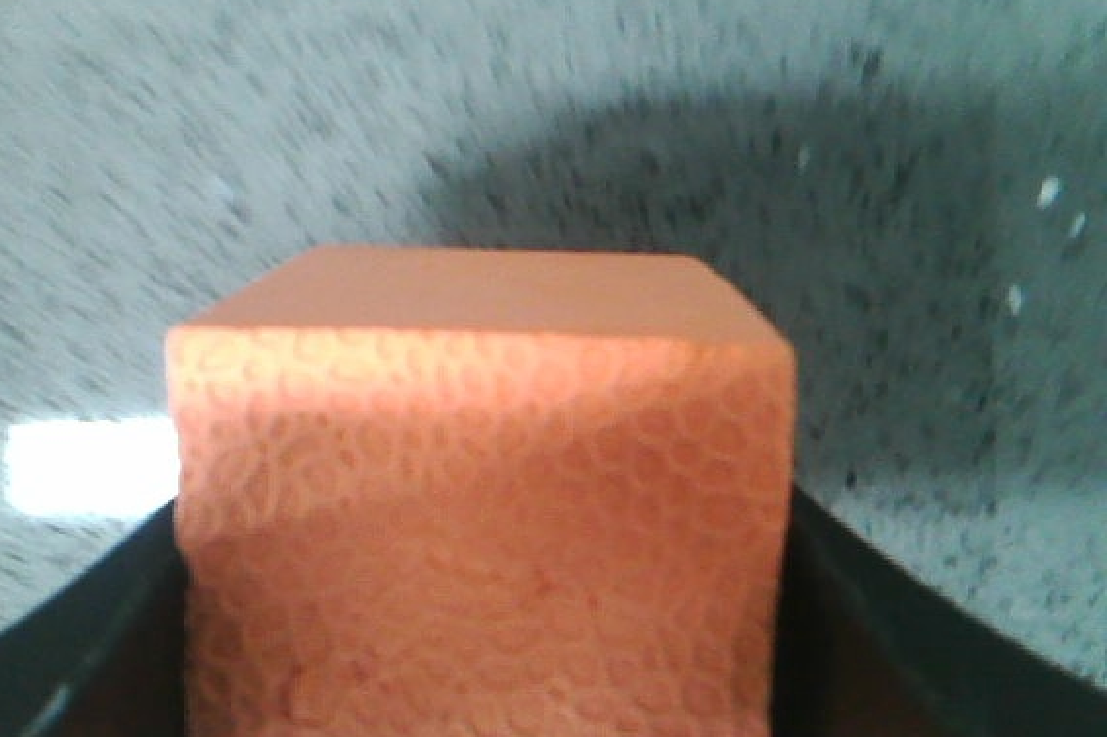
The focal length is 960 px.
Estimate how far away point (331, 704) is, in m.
0.09
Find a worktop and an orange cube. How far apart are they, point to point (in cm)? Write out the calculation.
Worktop: pixel (444, 55), depth ≈ 17.6 cm
Orange cube: pixel (476, 503), depth ≈ 9.0 cm
Offset across the image ≈ 6.1 cm
Depth offset = 17.6 − 9.0 = 8.6 cm
Straight-line distance = √(offset across the image² + depth offset²) = √(6.1² + 8.6²) = 10.5 cm
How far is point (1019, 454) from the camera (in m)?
0.17
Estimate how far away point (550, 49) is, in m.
0.17
